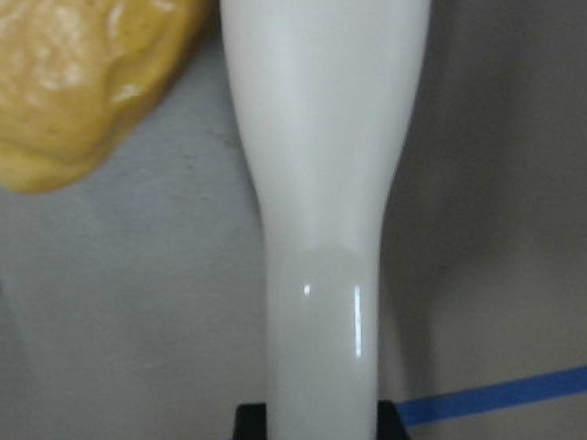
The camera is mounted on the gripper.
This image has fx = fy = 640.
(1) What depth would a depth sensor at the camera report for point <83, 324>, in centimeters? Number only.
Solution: 19.9
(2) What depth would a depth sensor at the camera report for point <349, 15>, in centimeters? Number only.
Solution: 11.7
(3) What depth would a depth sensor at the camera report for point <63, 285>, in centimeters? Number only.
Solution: 19.4
